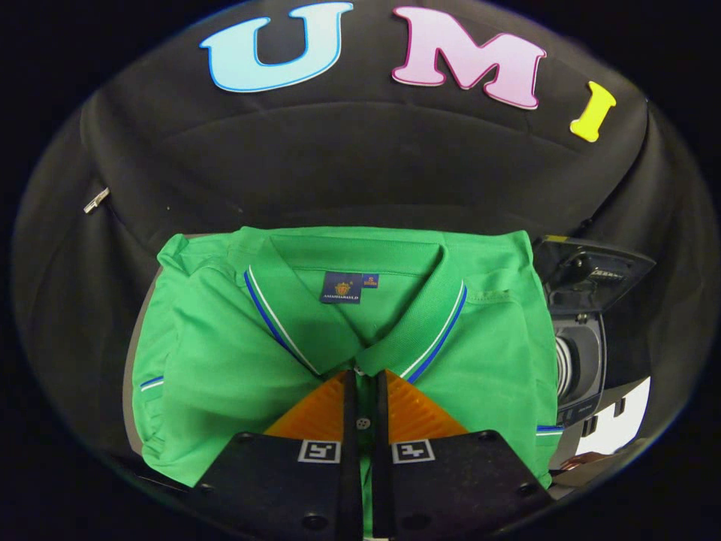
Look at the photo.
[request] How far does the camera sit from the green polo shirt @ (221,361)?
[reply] 151 millimeters.
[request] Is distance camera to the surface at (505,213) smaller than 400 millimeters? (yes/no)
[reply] No.
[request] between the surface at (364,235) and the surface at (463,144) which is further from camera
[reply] The surface at (463,144).
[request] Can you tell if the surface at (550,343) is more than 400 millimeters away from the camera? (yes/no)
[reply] No.
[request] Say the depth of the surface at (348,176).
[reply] 635 millimeters.
